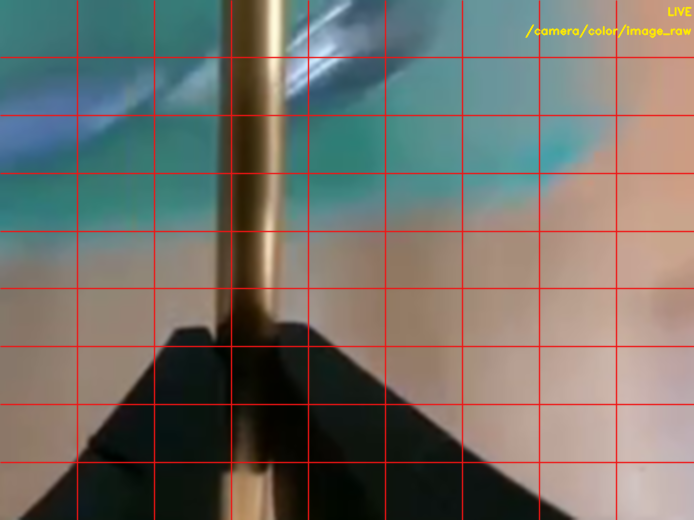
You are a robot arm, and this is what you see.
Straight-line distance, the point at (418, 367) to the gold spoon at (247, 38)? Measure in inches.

6.7

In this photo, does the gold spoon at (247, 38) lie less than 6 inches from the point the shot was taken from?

Yes.

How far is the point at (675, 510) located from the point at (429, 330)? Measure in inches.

3.5

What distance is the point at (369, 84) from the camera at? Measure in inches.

10.3

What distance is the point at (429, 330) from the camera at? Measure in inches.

10.3

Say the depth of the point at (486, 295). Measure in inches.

10.6

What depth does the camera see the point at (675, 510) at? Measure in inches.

11.3

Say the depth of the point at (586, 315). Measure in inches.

11.1

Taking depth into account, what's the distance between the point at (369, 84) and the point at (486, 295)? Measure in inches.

2.6

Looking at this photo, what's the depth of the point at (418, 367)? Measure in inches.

10.2

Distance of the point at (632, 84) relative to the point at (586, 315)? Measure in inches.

2.8

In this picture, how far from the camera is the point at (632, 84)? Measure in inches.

11.7

